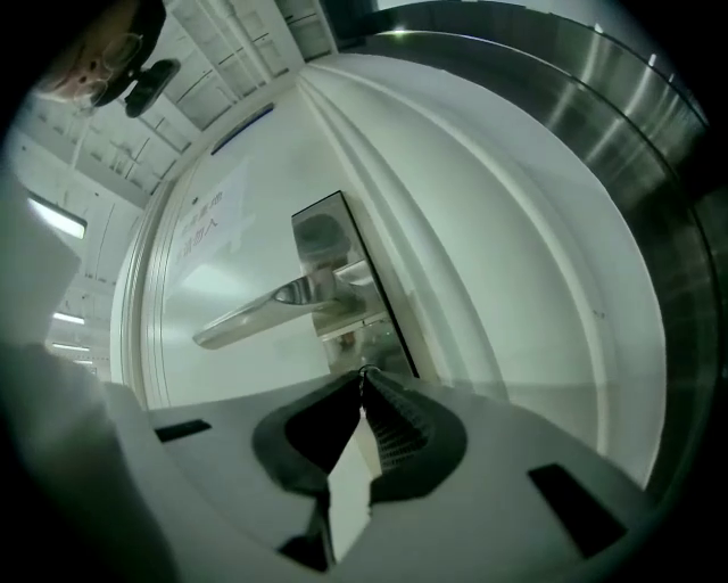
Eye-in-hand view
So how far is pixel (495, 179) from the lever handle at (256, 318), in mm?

195

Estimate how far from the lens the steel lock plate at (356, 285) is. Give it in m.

0.148

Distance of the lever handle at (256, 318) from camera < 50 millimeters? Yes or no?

No.

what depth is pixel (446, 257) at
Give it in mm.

109

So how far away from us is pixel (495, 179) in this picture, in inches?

3.7

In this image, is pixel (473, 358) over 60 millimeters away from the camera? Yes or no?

Yes.

